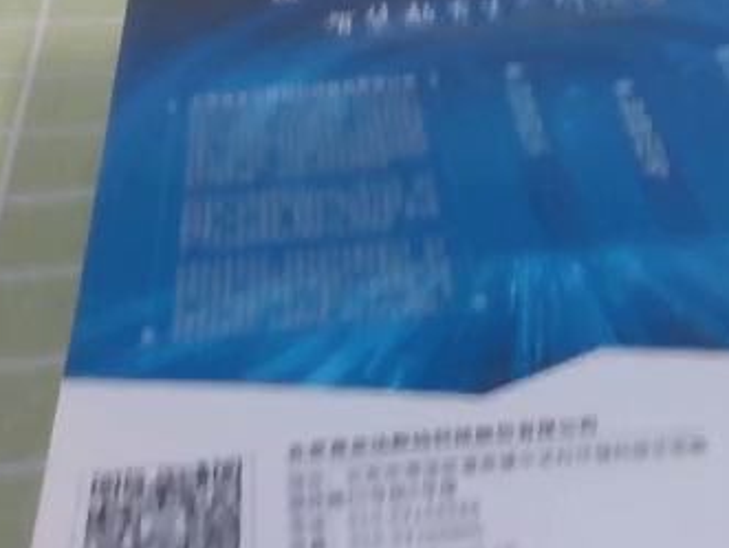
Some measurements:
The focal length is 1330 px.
Query: hey which is further back, the spot at (89,489) or the spot at (227,315)
Options: the spot at (227,315) | the spot at (89,489)
Result: the spot at (227,315)
Query: Camera-to-spot at (666,210) range?
Options: 622 mm | 141 mm | 296 mm | 1308 mm
Result: 296 mm
Query: Could you work out the distance between the spot at (459,155) and the spot at (666,210)?
Options: 52 mm | 92 mm | 162 mm
Result: 52 mm
Query: Checking: how far is the spot at (505,124) from the spot at (227,315)?
Options: 92 mm | 47 mm
Result: 92 mm
Query: Find the depth of the spot at (459,155).
Options: 320 mm | 557 mm
Result: 320 mm
